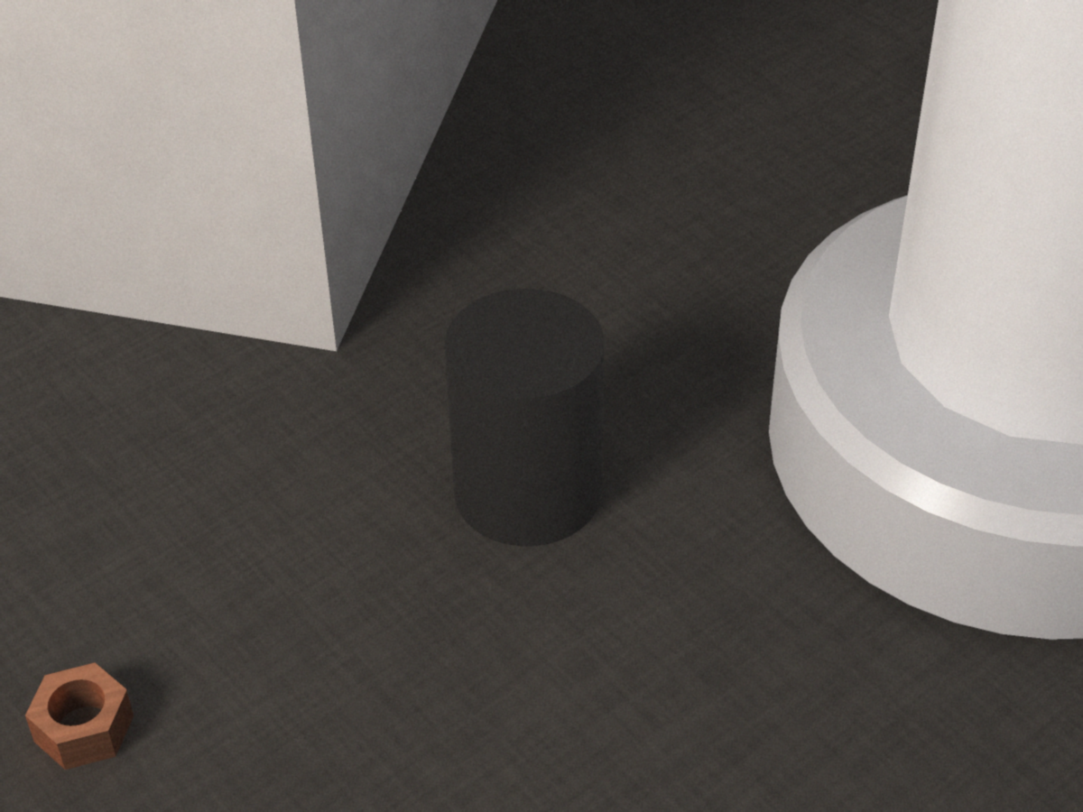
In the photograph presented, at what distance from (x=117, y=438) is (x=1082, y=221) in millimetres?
205

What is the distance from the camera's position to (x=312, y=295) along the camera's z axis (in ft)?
1.38

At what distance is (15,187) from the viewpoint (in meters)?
0.42

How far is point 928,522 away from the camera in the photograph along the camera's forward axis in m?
0.35

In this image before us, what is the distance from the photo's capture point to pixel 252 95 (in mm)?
384

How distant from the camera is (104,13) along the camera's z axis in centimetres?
37.8

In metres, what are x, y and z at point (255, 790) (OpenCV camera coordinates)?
(-0.052, 0.070, 0.349)

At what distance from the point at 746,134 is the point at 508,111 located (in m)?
0.06

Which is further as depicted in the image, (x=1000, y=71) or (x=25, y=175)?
(x=25, y=175)

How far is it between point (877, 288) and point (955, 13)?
81mm

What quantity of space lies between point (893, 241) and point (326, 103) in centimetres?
12.0

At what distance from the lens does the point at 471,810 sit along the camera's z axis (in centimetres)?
34.6

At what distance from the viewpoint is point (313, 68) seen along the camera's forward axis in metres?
0.38

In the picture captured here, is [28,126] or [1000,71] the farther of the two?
[28,126]

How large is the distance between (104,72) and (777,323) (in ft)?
0.51

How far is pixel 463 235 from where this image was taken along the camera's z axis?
1.501ft

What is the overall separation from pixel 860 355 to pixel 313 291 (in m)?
0.12

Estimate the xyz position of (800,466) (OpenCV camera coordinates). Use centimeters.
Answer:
(5.1, 1.2, 38.1)

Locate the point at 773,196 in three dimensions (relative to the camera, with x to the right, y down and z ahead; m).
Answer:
(0.056, -0.051, 0.467)

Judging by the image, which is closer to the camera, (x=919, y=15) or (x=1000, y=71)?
(x=1000, y=71)

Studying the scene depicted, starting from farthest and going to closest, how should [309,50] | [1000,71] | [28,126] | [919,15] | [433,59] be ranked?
[919,15], [433,59], [28,126], [309,50], [1000,71]

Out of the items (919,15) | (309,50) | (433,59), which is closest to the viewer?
(309,50)

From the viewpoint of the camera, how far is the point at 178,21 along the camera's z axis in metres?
0.38
